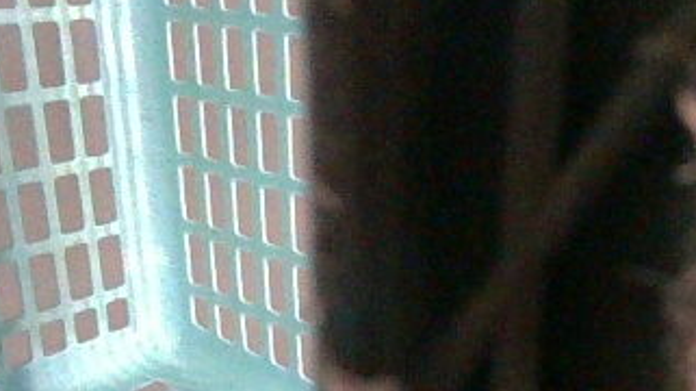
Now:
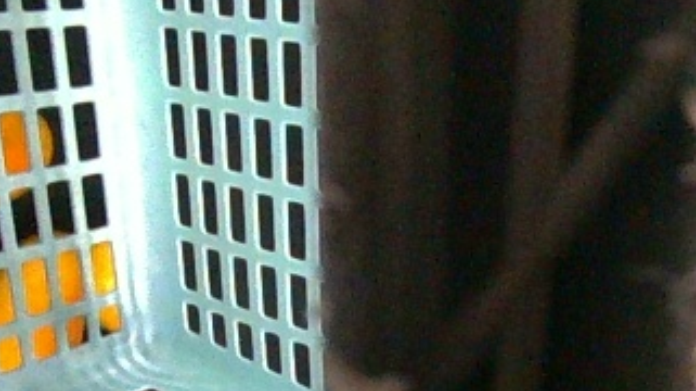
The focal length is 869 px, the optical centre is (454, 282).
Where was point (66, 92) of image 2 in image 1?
[73, 87]
